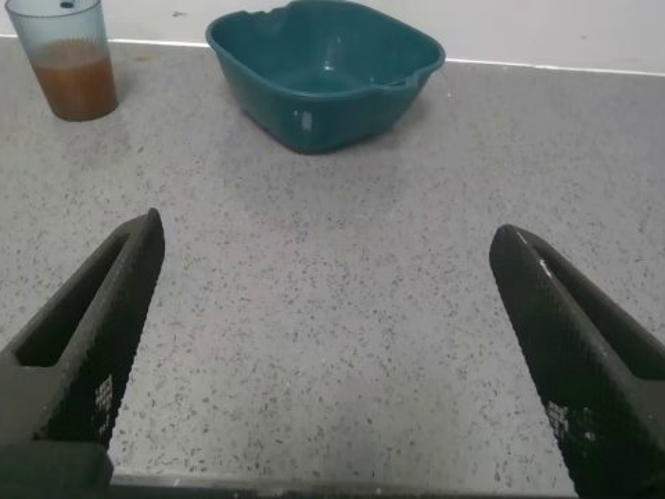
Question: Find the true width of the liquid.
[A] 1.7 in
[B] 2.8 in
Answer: [B]

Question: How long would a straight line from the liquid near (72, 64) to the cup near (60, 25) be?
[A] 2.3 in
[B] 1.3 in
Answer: [B]

